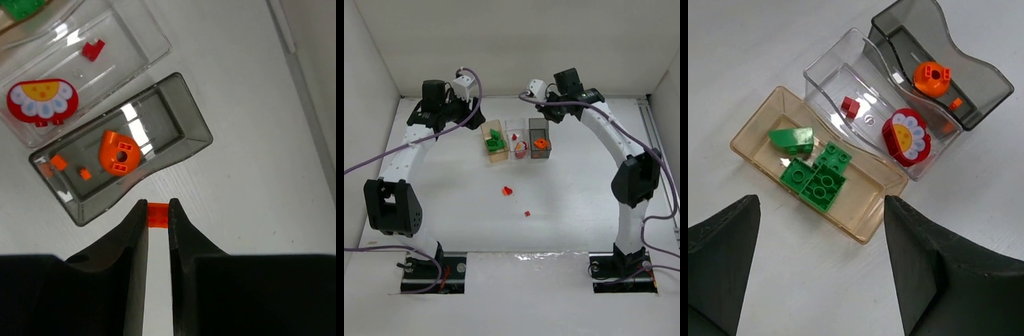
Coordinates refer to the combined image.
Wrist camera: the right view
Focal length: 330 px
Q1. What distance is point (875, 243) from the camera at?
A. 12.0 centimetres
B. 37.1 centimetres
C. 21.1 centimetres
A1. B.

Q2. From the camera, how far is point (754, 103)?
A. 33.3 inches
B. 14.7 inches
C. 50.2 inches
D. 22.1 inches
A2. B.

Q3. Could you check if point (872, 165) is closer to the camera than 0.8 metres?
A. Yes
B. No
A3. A.

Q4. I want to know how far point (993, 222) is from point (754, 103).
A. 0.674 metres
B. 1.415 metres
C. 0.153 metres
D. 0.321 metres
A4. D.

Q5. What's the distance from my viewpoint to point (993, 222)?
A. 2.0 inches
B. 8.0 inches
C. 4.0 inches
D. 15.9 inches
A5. D.

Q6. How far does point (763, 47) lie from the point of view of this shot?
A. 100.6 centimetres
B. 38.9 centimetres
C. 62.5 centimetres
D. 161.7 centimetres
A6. B.

